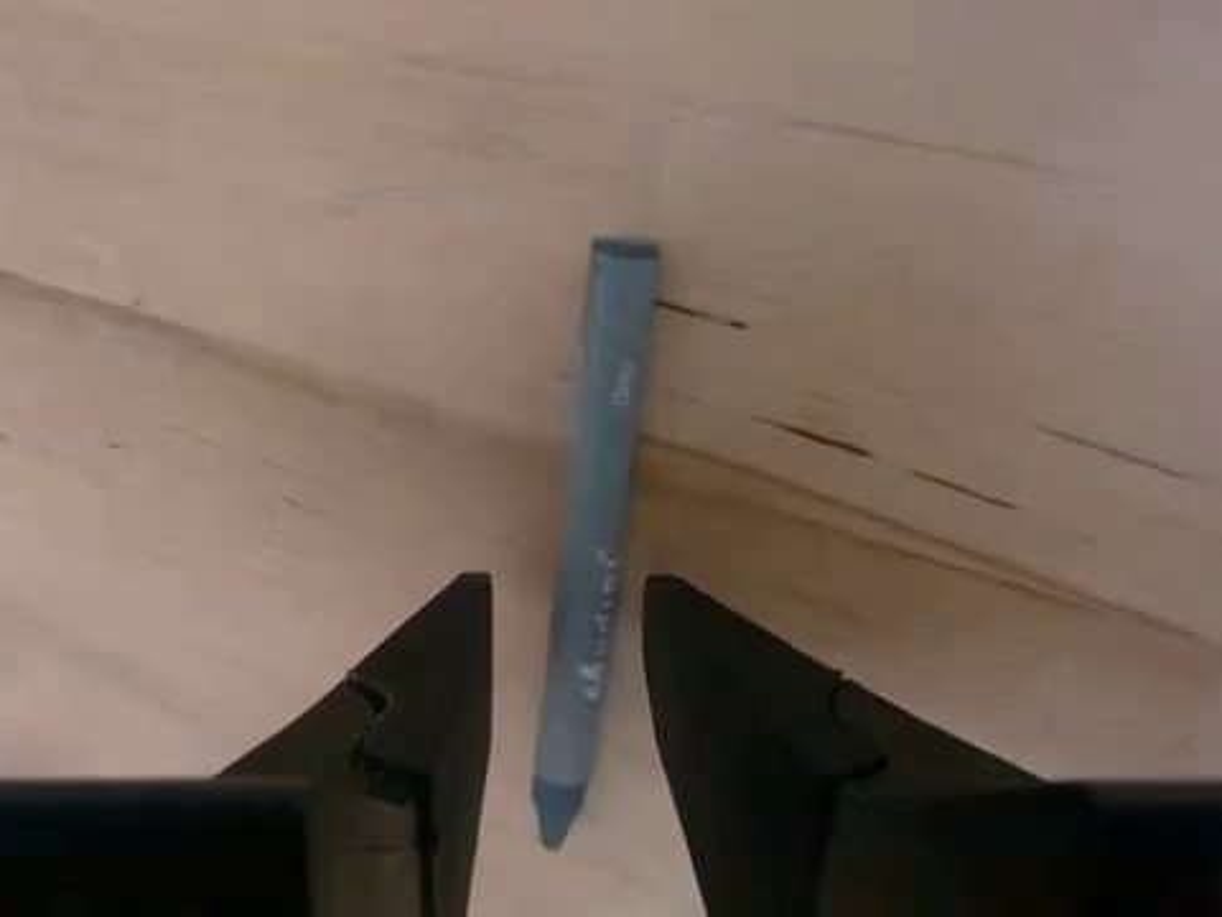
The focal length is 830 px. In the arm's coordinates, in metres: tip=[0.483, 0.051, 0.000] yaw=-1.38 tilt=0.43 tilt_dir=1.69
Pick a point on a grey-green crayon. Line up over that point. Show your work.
Grey-green crayon: at (594, 533)
Where the gripper would land: (579, 604)
Offset right in the picture ≈ 0.001 m
Offset up in the picture ≈ 0.011 m
Picture right, in the arm's axes = (cos(yaw), sin(yaw)) = (cos(-1.38), sin(-1.38)) = (0.190, -0.982)
Picture up, in the arm's axes = (-sin(yaw), cos(yaw)) = (0.982, 0.190)
Move = offset right · picture right + offset up · picture up = 0.001 · (0.190, -0.982) + 0.011 · (0.982, 0.190) = (0.011, 0.001) m
New position = tip + move = (0.483, 0.051) + (0.011, 0.001) = (0.494, 0.052) m
Length of the move = √(0.011² + 0.001²) = 0.011 m
Lined up before the move (within 0.02 m)? 0.011 < 0.02, so yes
